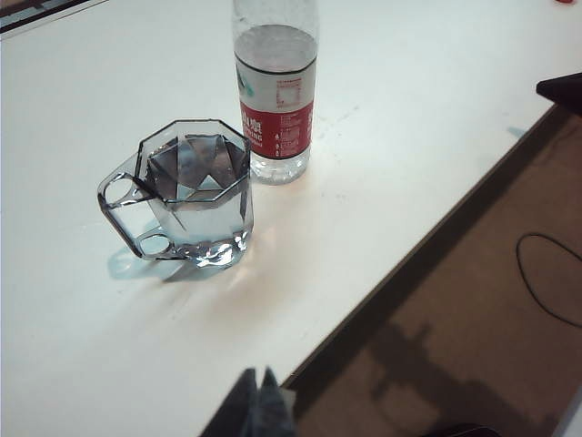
What's the distance between the gripper's fingertips and the bottle at x=275, y=32?

roughly 25.3 centimeters

